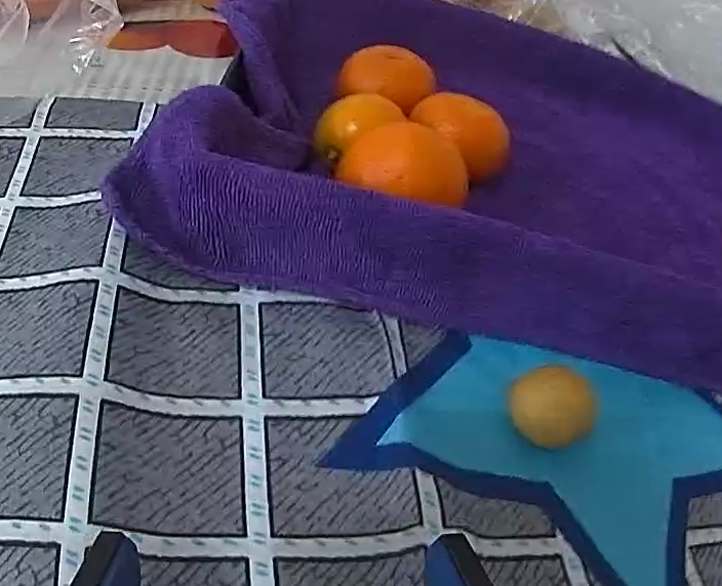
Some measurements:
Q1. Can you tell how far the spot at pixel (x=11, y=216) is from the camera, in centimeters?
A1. 18.6 centimeters

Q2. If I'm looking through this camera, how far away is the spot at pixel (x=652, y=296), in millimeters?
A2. 183 millimeters

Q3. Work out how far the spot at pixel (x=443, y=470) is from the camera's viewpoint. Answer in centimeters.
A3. 15.7 centimeters

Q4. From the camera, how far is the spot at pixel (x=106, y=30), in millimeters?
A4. 218 millimeters

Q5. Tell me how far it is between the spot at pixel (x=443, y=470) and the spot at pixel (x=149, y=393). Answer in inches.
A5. 3.1 inches

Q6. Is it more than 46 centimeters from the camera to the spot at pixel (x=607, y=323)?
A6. no

